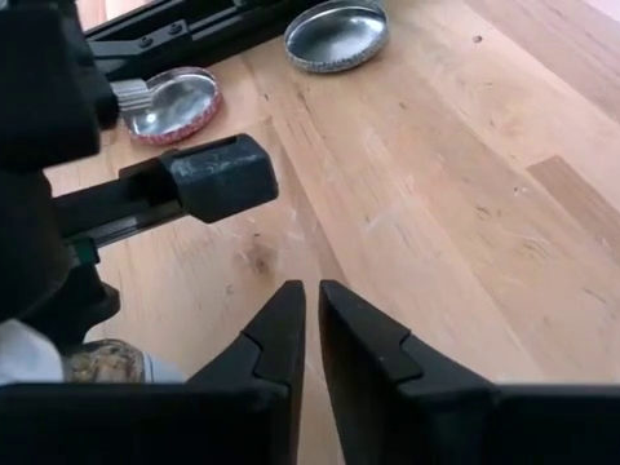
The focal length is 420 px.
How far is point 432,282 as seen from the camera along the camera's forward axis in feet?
0.539

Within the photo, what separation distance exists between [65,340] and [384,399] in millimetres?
74

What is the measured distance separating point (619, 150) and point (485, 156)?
0.049 meters

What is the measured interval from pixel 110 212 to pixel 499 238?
14.0 centimetres

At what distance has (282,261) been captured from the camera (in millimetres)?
181

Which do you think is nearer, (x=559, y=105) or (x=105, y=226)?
(x=105, y=226)

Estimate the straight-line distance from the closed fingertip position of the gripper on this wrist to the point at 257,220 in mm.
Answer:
91

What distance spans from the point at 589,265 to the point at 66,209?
16.9 cm

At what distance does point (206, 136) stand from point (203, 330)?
0.113 meters

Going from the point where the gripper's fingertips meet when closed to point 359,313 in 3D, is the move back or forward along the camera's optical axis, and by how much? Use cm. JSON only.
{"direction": "back", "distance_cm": 2.5}

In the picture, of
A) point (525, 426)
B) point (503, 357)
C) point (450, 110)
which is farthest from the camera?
point (450, 110)

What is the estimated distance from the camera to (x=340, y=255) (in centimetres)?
17.7

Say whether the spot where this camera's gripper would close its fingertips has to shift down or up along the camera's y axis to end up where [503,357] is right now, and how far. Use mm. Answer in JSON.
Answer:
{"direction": "down", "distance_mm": 24}

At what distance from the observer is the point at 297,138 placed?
0.217 metres

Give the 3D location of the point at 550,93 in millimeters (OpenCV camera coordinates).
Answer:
(110, -64, 202)

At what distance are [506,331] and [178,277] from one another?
13.2cm

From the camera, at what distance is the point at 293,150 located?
0.701 ft

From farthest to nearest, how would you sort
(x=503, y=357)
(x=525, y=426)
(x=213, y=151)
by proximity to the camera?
1. (x=503, y=357)
2. (x=213, y=151)
3. (x=525, y=426)

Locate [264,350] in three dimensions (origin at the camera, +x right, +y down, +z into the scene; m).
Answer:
(-0.008, 0.019, 0.068)

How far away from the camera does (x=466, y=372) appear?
2.54 inches

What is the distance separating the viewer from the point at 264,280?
0.582 ft

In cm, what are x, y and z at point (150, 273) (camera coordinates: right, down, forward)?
(-7.4, 1.9, 19.0)

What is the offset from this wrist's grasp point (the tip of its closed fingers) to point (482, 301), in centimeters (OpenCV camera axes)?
(6.1, 0.7, 4.7)

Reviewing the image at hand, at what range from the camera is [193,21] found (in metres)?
0.278

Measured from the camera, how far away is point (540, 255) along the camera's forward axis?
16.3 cm

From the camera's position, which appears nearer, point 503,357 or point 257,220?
point 503,357

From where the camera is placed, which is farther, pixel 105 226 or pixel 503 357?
pixel 503 357
